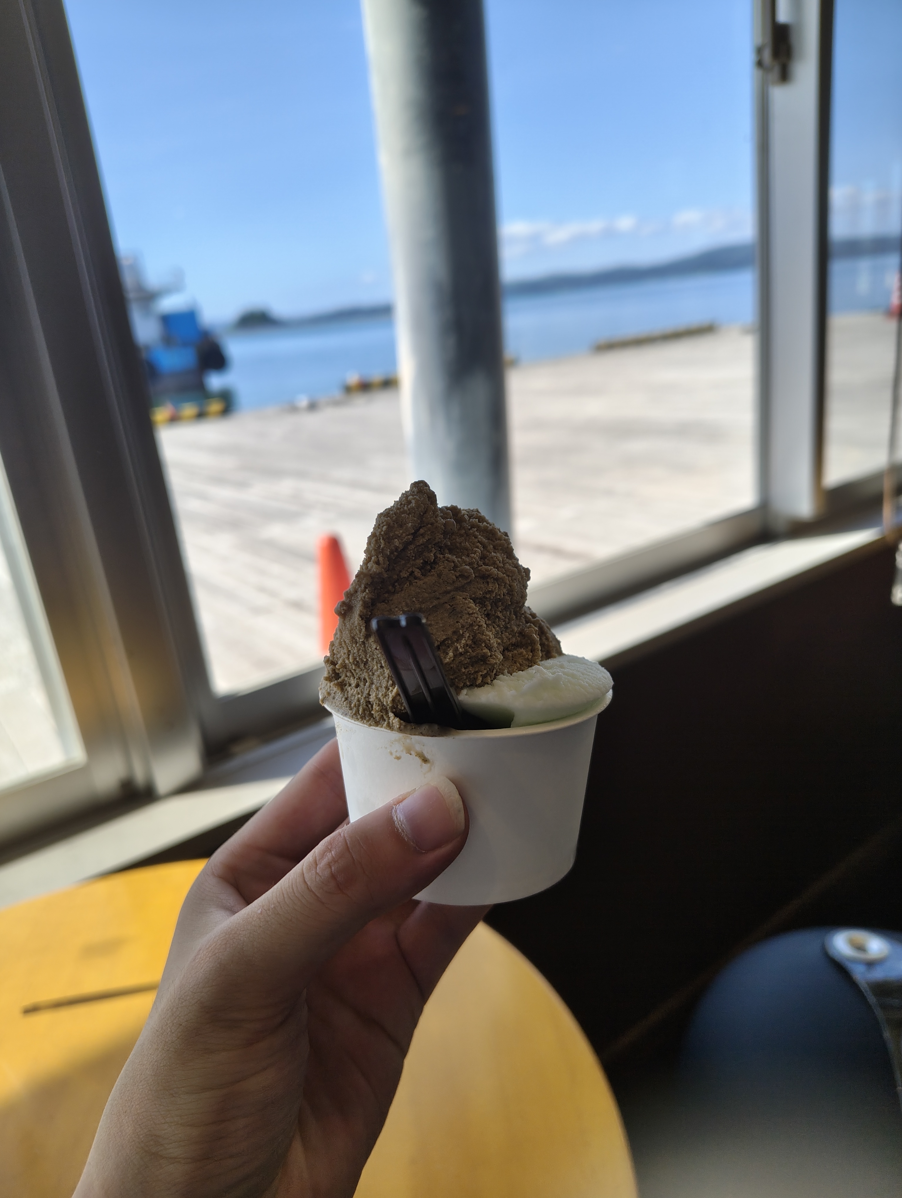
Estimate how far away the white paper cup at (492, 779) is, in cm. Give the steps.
Edges: (337, 747), (593, 747)
Real span: about 7.6 cm
Apparent span = 593 - 337 = 256 px
Focal length: about 830 px
Distance = focal length * real span / apparent span = 830 * 7.6 / 256 = 24.6 cm
